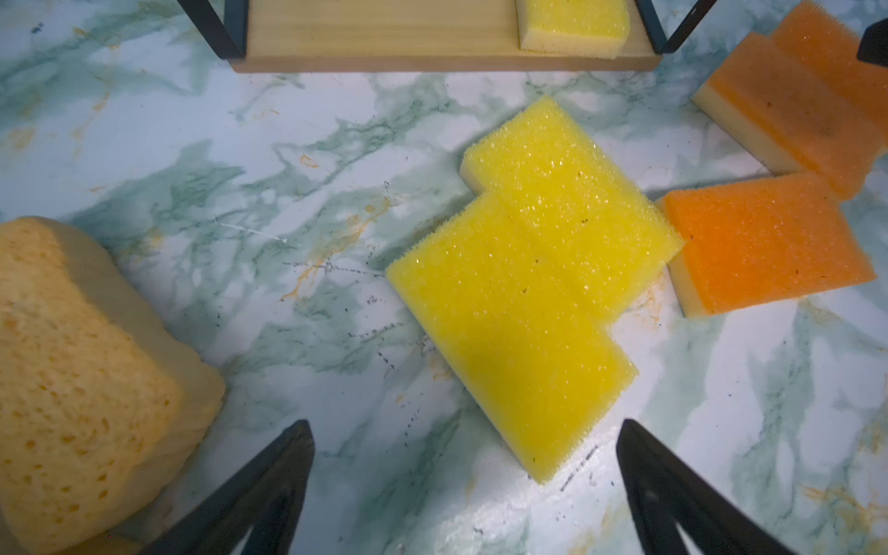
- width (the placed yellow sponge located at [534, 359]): 7 cm
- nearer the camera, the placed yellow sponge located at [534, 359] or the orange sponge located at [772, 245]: The placed yellow sponge
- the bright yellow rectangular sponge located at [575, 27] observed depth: 20 cm
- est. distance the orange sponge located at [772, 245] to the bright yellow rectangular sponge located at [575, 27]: 17 cm
